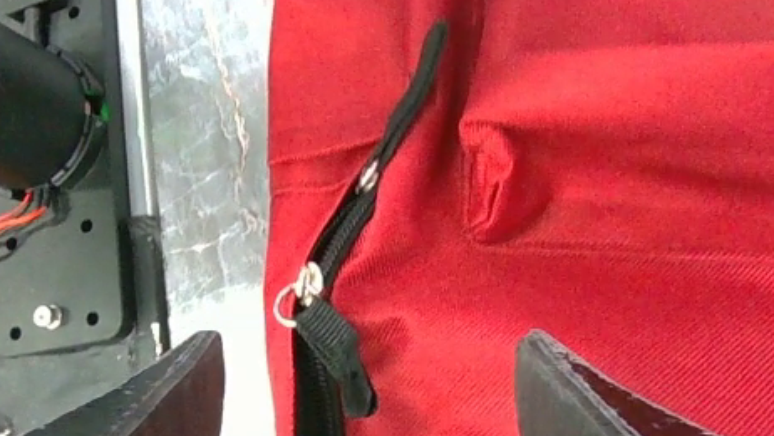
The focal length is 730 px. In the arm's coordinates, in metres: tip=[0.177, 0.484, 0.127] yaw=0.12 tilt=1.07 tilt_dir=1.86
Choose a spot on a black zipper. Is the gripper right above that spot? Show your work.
Black zipper: at (334, 381)
Going straight down, the gripper lands at: (417, 351)
Error right in the picture ≈ -0.022 m
Error up in the picture ≈ -0.007 m
Picture right, in the arm's axes = (cos(yaw), sin(yaw)) = (cos(0.12), sin(0.12)) = (0.993, 0.120)
Picture up, in the arm's axes = (-sin(yaw), cos(yaw)) = (-0.120, 0.993)
Move = error right · picture right + error up · picture up = -0.022 · (0.993, 0.120) + (-0.007) · (-0.120, 0.993) = (-0.021, -0.010) m
Target = tip + move = (0.177, 0.484) + (-0.021, -0.010) = (0.156, 0.474) m
Length of the move = √((-0.021)² + (-0.010)²) = 0.023 m
Lined up (within 0.02 m)? 0.023 ≥ 0.02, so no
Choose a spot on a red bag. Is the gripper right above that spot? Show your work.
Red bag: at (732, 175)
Going straight down, the gripper lands at: (417, 351)
Error right in the picture ≈ 0.079 m
Error up in the picture ≈ 0.042 m
Picture right, in the arm's axes = (cos(yaw), sin(yaw)) = (cos(0.12), sin(0.12)) = (0.993, 0.120)
Picture up, in the arm's axes = (-sin(yaw), cos(yaw)) = (-0.120, 0.993)
Move = error right · picture right + error up · picture up = 0.079 · (0.993, 0.120) + 0.042 · (-0.120, 0.993) = (0.073, 0.051) m
Target = tip + move = (0.177, 0.484) + (0.073, 0.051) = (0.250, 0.535) m
Length of the move = √(0.073² + 0.051²) = 0.089 m
Lined up (within 0.02 m)? 0.089 ≥ 0.02, so no
